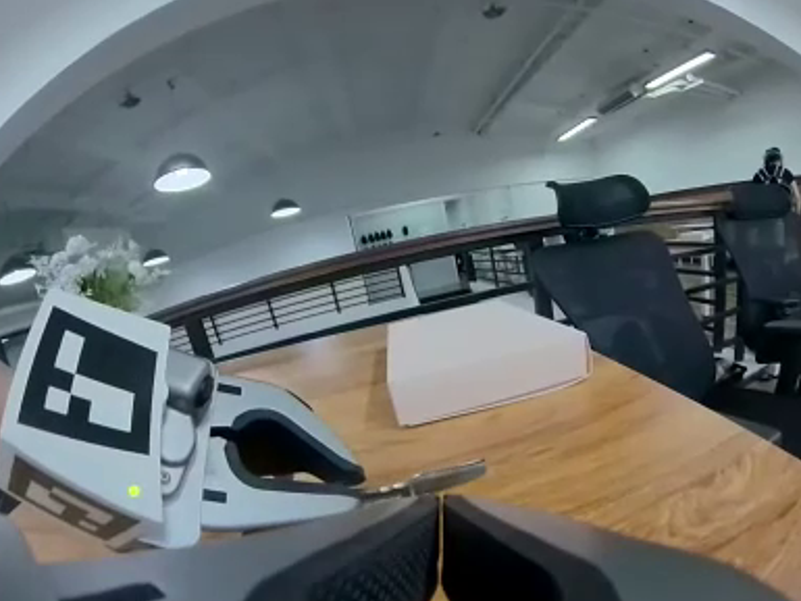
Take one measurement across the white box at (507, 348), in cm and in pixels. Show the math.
Physical size ~ 23.1 cm
Edges: (388, 377), (578, 332)
Apparent size = sqrt((578 - 388)**2 + (377 - 332)**2) = 195 px
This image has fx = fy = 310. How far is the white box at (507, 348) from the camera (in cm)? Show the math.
Depth = focal length * physical size / apparent size = 310 * 23.1 / 195 = 36.7 cm
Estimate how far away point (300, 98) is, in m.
3.404
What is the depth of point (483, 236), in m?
1.034
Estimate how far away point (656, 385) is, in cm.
32.4
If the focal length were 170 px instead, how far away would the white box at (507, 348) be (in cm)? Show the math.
Depth = focal length * physical size / apparent size = 170 * 23.1 / 195 = 20.1 cm
